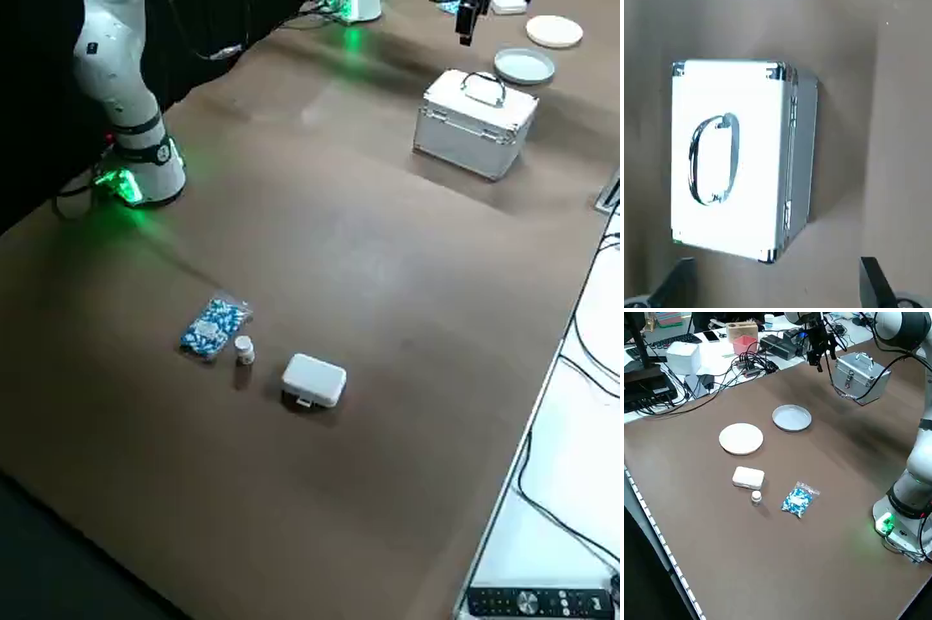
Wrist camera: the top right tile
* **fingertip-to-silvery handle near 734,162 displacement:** 70 mm to the left, 12 mm up, 246 mm forward.
